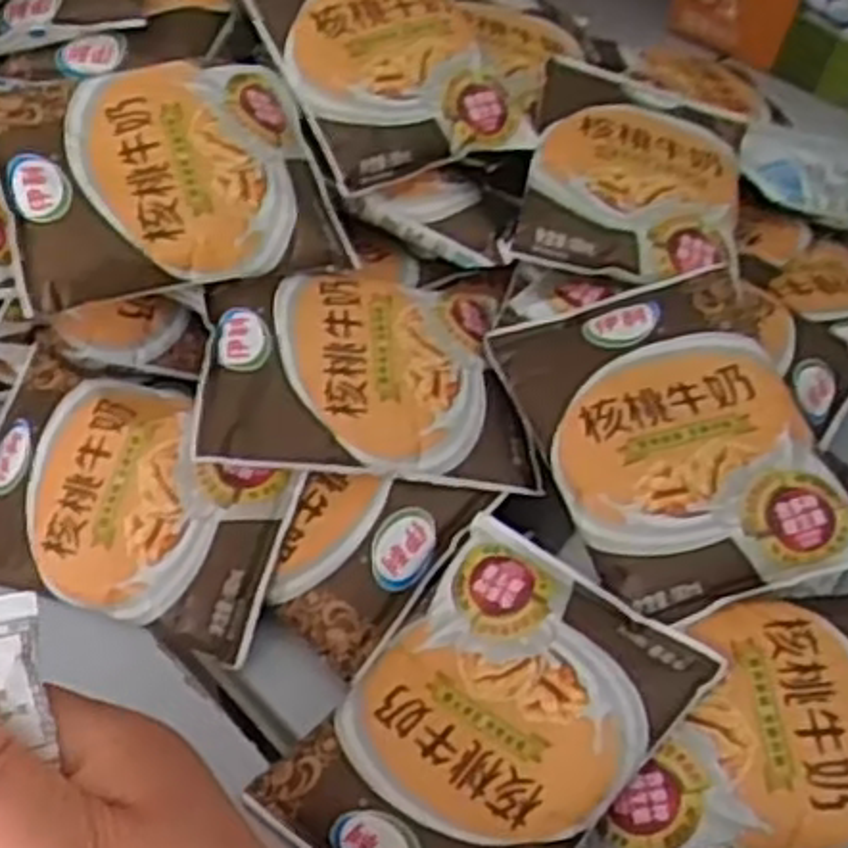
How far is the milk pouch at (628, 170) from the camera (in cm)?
50.2
